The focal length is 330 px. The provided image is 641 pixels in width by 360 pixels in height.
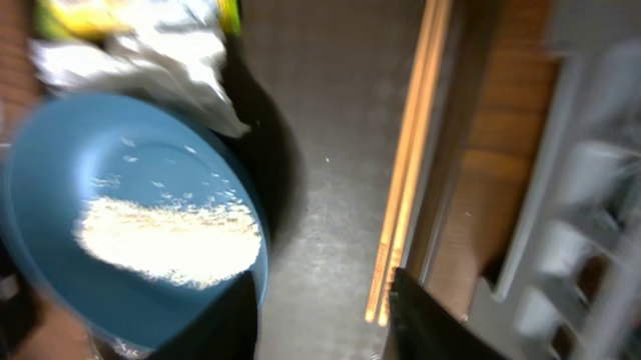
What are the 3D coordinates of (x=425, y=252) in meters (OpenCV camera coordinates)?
(0.079, 0.054, 0.237)

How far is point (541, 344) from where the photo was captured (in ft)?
0.555

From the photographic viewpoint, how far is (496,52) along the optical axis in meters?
0.187

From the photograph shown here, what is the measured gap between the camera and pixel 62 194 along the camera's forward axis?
0.253 m

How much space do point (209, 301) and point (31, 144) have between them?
6.90 inches

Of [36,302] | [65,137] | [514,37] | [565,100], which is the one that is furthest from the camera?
[36,302]

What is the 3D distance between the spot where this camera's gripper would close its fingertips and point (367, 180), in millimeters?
141

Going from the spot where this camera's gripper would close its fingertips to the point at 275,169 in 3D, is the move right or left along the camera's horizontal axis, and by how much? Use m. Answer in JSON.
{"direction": "left", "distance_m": 0.030}

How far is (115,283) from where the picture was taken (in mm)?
283

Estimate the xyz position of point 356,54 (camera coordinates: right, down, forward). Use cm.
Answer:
(2.4, -7.7, 20.1)

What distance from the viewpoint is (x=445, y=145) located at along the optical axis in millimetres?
210

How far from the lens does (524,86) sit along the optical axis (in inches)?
7.51

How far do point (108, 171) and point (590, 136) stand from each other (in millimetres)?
307

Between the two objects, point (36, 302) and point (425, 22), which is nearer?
point (425, 22)

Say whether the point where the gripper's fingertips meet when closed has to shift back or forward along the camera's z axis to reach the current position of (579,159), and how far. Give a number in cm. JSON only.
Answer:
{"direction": "forward", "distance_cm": 5.0}

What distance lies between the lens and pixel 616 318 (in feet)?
0.411

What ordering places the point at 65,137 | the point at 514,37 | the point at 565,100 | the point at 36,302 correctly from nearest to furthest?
1. the point at 565,100
2. the point at 514,37
3. the point at 65,137
4. the point at 36,302

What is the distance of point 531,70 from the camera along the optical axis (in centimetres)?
18.7

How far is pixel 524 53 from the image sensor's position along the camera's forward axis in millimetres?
185

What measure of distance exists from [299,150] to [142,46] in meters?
0.117

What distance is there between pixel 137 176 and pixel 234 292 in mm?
217

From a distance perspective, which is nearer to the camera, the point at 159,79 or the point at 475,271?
the point at 159,79

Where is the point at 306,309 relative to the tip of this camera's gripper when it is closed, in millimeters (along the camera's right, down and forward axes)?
(-9, 76, 180)

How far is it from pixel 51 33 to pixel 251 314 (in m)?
0.241

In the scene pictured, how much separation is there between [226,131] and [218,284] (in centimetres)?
13.5

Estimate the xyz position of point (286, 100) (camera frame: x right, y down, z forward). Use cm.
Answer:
(-2.1, -5.2, 21.8)
